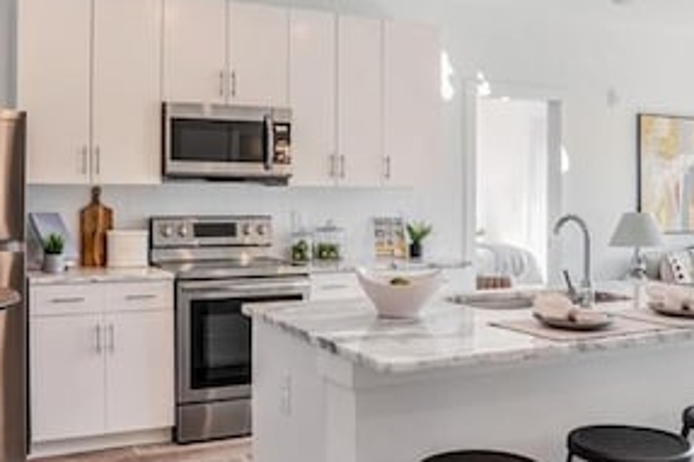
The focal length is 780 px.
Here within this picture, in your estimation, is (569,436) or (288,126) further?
(288,126)

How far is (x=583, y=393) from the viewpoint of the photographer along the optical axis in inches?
103

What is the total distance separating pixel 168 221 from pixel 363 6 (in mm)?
1990

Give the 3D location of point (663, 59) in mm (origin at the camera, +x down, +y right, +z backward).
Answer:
(-1485, 2712, -6756)

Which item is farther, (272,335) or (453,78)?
(453,78)

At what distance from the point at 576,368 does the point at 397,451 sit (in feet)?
2.24

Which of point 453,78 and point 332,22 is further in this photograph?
point 453,78

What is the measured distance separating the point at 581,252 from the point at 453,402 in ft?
14.1

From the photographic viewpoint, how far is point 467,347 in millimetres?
2227

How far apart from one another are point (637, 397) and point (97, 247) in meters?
2.90

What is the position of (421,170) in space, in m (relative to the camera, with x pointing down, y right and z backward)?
(-0.40, 0.48, -5.09)

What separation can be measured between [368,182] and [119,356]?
186 cm

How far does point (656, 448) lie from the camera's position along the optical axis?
2269 mm

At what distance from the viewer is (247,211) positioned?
4.85 metres

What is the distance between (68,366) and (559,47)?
4369mm

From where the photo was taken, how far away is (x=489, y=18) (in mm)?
5791

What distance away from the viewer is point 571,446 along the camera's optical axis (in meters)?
2.33

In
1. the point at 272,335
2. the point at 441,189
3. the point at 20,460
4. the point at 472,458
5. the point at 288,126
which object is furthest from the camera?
the point at 441,189

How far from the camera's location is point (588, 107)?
20.8 ft

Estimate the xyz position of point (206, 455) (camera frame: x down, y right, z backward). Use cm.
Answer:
(112, -71, -399)

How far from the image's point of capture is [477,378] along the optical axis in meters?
2.39

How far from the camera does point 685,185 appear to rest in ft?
22.7

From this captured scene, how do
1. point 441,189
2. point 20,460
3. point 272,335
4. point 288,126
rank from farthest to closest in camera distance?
point 441,189 > point 288,126 > point 20,460 > point 272,335
